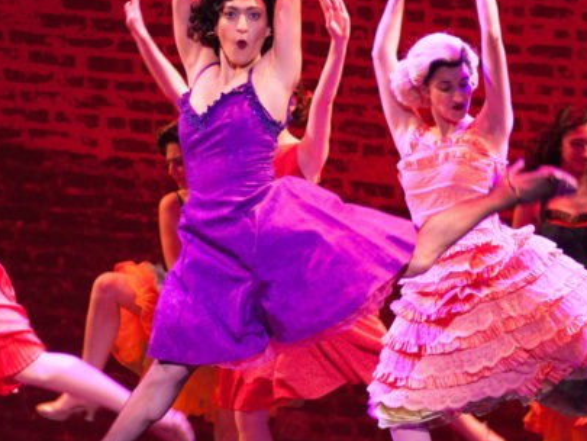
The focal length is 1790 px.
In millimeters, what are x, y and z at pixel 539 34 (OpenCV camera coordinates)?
(1178, -891, 8625)

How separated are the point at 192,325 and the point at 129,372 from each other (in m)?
3.71

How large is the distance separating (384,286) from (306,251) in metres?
0.21

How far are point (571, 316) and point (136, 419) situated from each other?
5.07 ft

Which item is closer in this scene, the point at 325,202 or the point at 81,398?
the point at 325,202

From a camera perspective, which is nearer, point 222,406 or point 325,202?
point 325,202

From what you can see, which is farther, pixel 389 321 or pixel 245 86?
pixel 389 321

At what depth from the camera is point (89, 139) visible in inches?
310

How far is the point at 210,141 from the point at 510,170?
770 mm

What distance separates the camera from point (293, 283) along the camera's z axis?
4.32 m

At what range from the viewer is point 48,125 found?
25.6 ft

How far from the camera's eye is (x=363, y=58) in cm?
841

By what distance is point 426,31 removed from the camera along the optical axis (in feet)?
27.6

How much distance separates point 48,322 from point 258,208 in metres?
3.50

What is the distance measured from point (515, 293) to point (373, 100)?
318 cm

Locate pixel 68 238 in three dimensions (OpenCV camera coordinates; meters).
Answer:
(-0.98, 0.08, 7.82)

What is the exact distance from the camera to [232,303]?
14.2ft

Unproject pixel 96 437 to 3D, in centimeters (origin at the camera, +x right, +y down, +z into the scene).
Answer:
(-86, 95, 782)

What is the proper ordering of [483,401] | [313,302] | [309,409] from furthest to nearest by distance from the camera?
[309,409] → [483,401] → [313,302]

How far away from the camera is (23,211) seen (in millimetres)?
7738

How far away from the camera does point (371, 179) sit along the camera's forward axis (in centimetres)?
831

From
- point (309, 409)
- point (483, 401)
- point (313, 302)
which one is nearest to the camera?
point (313, 302)

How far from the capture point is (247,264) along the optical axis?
14.4ft
